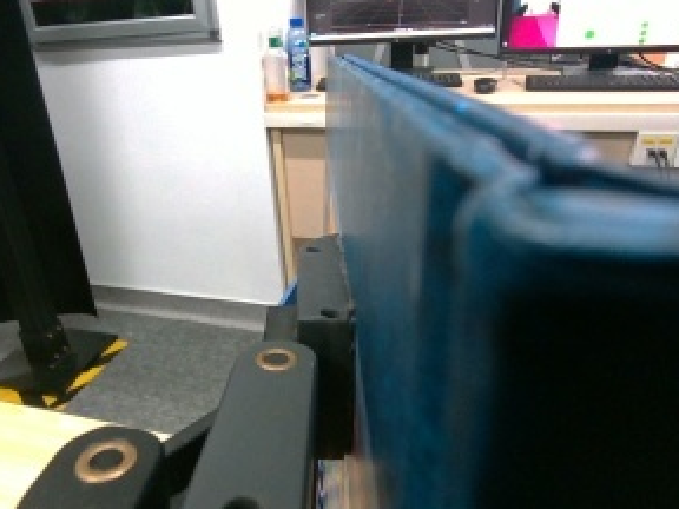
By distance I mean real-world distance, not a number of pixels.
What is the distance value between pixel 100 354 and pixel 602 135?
62.05 inches

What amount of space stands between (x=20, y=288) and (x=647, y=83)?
70.57 inches

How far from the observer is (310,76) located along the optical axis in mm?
1509

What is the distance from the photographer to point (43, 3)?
140.8cm

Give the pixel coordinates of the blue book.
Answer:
[409, 199]

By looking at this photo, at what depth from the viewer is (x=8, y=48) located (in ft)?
3.954

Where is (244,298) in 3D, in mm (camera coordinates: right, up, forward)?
(-325, -148, 1730)

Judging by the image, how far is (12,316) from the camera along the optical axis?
1564 millimetres

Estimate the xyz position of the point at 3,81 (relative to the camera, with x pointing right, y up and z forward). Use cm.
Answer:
(-84.9, 43.8, 124.0)

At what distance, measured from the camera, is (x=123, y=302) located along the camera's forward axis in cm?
186.8

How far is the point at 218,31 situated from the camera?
1329 millimetres

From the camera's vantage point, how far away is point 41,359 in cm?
158.5

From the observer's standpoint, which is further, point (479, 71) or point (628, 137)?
point (479, 71)

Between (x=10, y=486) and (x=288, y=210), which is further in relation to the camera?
(x=288, y=210)

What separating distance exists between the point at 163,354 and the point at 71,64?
927 mm

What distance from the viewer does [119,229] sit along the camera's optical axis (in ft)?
5.672

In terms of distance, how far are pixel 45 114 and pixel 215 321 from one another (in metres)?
0.839

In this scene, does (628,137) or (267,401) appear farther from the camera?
(628,137)
